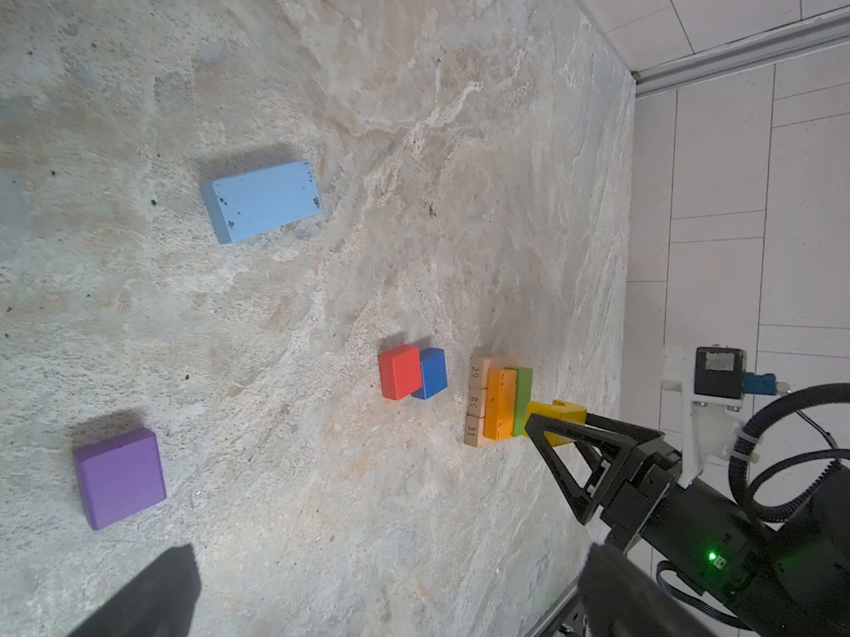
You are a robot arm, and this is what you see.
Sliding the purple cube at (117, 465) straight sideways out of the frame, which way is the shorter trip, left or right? left
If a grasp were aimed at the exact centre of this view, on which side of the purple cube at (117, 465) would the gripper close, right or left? right
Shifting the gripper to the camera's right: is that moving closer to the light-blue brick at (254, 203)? no
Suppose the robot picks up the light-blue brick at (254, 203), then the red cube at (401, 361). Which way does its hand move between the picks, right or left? right
